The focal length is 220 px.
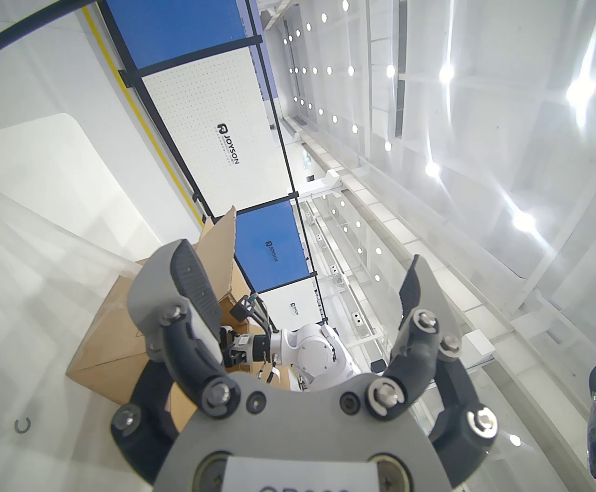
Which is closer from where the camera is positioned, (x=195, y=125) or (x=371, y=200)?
(x=195, y=125)

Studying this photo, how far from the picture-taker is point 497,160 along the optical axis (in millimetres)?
3699

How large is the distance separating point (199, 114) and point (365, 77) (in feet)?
17.596

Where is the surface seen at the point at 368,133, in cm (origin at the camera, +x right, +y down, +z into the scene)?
(184.5, -323.5, 631.9)

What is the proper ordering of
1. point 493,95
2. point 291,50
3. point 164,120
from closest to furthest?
point 164,120 < point 493,95 < point 291,50

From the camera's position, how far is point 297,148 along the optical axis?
320.08 inches

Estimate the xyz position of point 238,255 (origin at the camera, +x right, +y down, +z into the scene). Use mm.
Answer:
(-908, 129, 3095)

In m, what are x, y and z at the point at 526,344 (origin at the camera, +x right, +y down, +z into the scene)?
(4.834, 2.148, 4.467)

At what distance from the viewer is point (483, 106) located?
355.5 centimetres

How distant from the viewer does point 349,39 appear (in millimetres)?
5503

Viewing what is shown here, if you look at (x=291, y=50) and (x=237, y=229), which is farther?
(x=291, y=50)

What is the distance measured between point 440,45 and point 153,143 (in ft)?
16.549

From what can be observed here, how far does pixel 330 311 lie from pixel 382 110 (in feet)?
18.760

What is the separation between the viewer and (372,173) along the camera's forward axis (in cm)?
686.4

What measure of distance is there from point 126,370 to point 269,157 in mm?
2387

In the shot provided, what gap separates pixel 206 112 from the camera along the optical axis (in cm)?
201.4

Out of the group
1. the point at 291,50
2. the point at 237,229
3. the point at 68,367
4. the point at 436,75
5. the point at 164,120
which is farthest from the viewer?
the point at 291,50

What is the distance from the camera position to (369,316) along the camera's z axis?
679.6cm

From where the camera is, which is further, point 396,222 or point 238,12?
point 396,222

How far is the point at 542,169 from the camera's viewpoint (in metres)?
3.080

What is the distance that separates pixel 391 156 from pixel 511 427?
6734 millimetres

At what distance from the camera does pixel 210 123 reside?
2071 mm

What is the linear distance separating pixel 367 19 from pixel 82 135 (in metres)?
6.920
